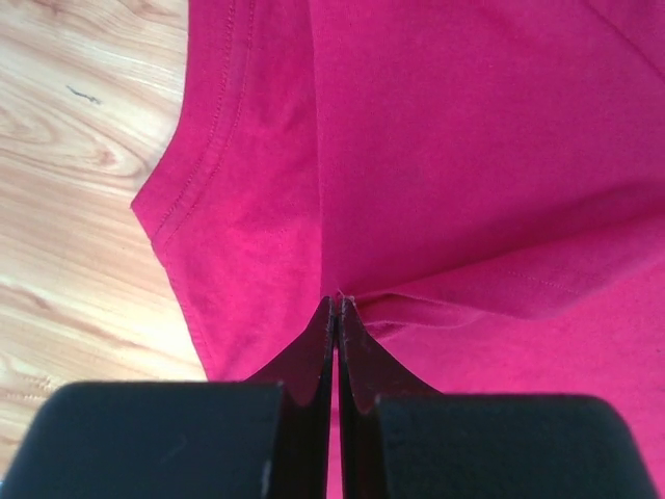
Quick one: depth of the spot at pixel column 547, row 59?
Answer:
143 mm
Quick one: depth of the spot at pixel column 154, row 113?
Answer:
167 mm
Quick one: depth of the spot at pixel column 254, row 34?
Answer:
145 mm
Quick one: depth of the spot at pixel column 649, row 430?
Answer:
256 mm
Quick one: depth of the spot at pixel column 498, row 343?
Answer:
224 mm
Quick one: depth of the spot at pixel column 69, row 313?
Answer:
238 mm
